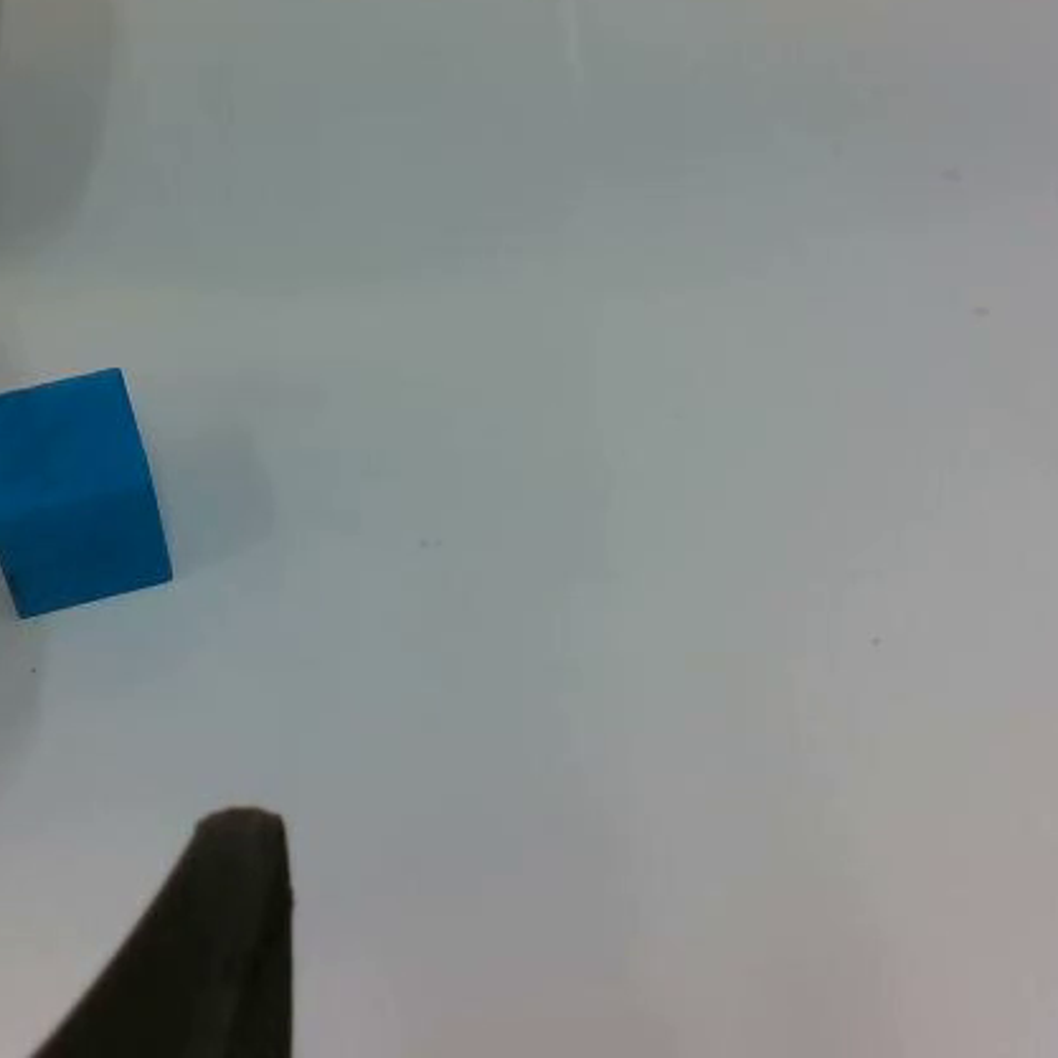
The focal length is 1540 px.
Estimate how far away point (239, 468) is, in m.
0.510
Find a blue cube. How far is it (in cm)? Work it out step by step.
Position in the image: (59, 455)
Opposite edges: (39, 385), (92, 599)
Size in the image = √((92 − 39)² + (599 − 385)²) = 220 px
Real size ≈ 6.7 cm
Depth = focal length × real size ÷ size in the image = 1540 × 6.7 ÷ 220 = 46.9 cm
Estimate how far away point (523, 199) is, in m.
0.593
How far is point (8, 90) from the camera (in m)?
0.649
